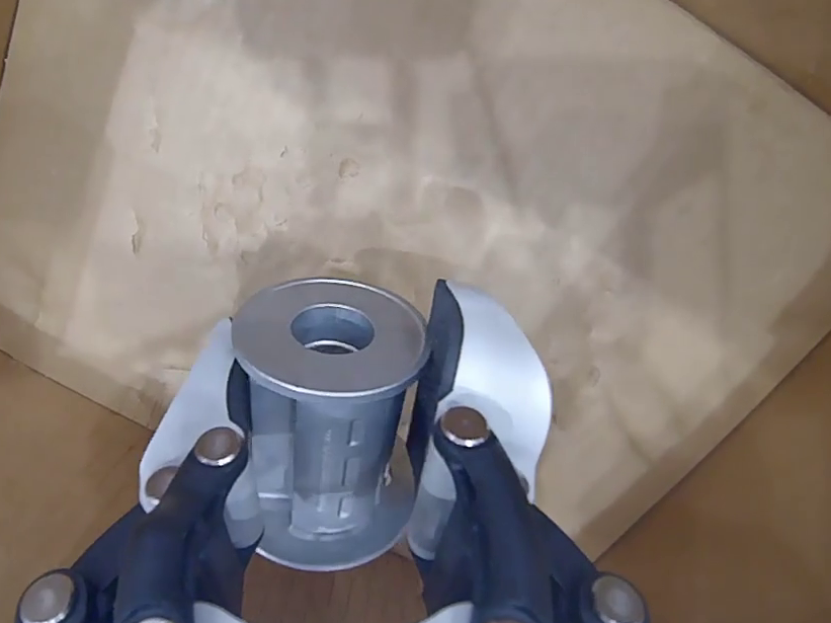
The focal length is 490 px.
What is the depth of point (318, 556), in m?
0.113
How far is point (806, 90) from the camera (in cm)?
12.9
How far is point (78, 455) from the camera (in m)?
0.177
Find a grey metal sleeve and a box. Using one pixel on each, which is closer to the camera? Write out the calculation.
Grey metal sleeve: pixel (324, 414), depth ≈ 10.1 cm
Box: pixel (430, 67), depth ≈ 14.5 cm
Depths: 10.1 < 14.5
Answer: grey metal sleeve
